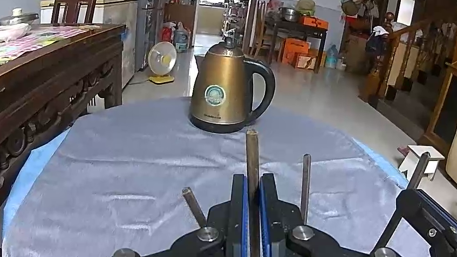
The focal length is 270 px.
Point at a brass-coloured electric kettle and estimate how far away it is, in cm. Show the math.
Position in the image: (228, 93)
Opposite edges: (199, 128), (252, 59)
Size in pixels = √((252 − 199)² + (128 − 59)²) = 87 px
Actual size ≈ 22.6 cm
Distance = focal length × actual size ÷ size in pixels = 270 × 22.6 ÷ 87 = 70.1 cm
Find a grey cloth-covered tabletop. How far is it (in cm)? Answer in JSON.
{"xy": [127, 180], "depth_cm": 45.6}
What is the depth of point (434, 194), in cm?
152.8
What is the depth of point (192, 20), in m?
4.57
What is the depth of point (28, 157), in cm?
42.2
